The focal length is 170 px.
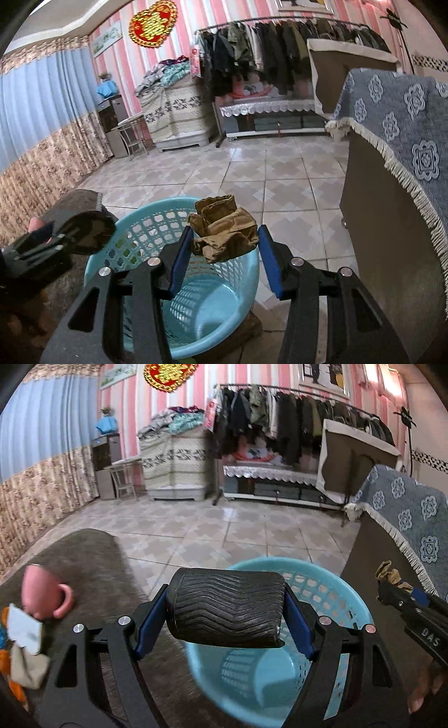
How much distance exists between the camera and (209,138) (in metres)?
2.008

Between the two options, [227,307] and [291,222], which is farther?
[291,222]

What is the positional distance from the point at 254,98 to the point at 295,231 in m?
1.618

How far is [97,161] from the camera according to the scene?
2.322 m

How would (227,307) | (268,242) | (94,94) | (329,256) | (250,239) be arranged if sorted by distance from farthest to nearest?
(94,94) > (329,256) > (227,307) > (250,239) > (268,242)

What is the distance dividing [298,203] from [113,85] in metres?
3.009

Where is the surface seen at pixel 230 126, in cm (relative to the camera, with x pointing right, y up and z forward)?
(6.5, 63.5, 184.6)

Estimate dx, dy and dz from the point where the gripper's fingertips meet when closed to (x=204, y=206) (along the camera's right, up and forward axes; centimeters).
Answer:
(-1.7, 1.9, 0.5)

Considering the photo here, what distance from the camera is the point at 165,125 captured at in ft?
6.044

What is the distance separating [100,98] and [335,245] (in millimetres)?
3525

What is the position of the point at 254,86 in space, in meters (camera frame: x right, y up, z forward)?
(0.352, 1.161, 1.802)

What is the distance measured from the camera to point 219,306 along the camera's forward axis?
31.1cm

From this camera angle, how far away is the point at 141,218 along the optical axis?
0.282m

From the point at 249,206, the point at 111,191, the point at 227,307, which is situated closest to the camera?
the point at 227,307

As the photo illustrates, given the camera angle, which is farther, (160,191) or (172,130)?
(172,130)

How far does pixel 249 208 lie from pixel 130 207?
914 millimetres

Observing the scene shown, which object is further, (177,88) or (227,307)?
(177,88)

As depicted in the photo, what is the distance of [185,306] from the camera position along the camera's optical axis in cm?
32.0

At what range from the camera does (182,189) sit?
1.274 metres

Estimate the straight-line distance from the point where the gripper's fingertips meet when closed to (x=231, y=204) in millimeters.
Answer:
21

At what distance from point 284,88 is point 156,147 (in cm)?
165.6

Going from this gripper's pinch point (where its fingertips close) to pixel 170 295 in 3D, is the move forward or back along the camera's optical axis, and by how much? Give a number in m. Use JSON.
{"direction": "back", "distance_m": 0.071}

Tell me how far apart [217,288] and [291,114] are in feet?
5.675

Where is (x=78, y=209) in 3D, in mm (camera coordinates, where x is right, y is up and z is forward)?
(-393, -70, 338)

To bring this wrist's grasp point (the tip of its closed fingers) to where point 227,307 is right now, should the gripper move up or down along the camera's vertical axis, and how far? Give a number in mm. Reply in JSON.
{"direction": "down", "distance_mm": 231}

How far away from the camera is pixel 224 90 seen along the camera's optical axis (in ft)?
5.430

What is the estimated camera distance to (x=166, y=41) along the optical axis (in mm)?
1623
